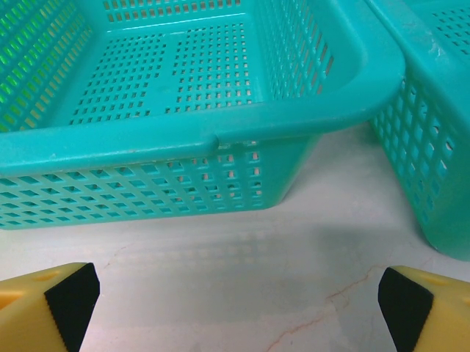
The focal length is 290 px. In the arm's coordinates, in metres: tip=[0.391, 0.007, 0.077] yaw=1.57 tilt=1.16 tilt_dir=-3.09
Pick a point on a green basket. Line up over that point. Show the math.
Green basket: pixel (145, 108)
Where the gripper would land: (251, 324)
Offset right in the image ≈ -0.090 m
Offset up in the image ≈ 0.177 m
Image right, in the arm's axes = (cos(yaw), sin(yaw)) = (cos(1.57), sin(1.57)) = (0.001, 1.000)
Image up, in the arm's axes = (-sin(yaw), cos(yaw)) = (-1.000, 0.001)
Move = offset right × image right + offset up × image up = -0.090 × (0.001, 1.000) + 0.177 × (-1.000, 0.001) = (-0.177, -0.090) m
Target = tip + move = (0.391, 0.007) + (-0.177, -0.090) = (0.214, -0.083) m
Length of the move = √((-0.177)² + (-0.090)²) = 0.199 m
Already lined up (within 0.02 m)? 0.199 ≥ 0.02, so no
